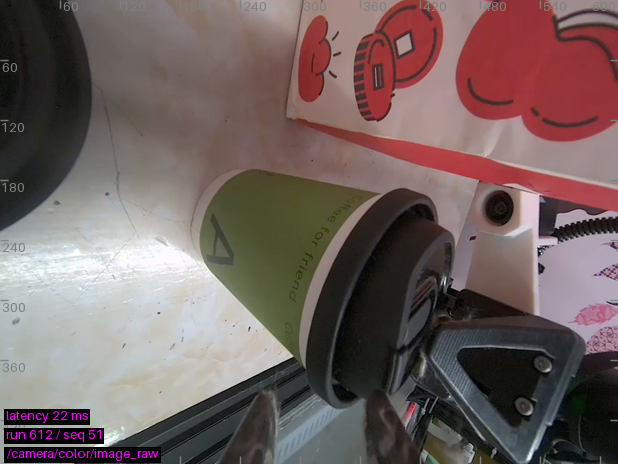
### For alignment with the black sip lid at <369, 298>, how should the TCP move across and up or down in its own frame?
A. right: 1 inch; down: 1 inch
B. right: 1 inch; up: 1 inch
B.

